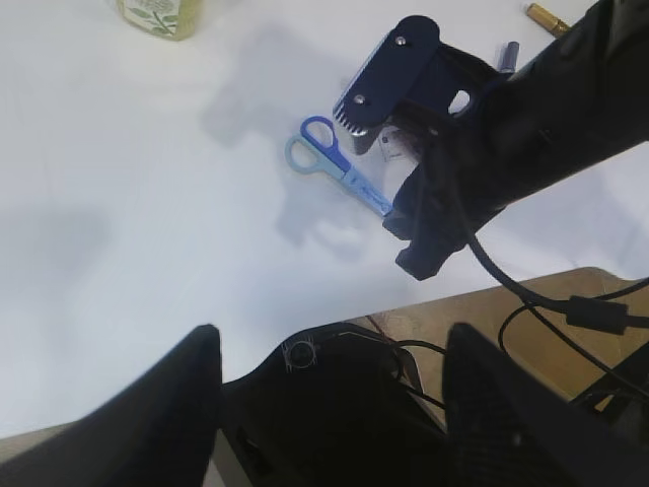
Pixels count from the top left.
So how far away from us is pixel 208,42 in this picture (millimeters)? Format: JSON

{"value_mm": 406}

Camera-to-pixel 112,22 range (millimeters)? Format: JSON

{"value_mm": 383}

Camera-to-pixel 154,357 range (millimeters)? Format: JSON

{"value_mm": 359}

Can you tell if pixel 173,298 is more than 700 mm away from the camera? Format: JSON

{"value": false}

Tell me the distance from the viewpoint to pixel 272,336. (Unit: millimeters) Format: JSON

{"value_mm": 388}

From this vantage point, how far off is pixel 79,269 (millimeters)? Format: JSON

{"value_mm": 351}

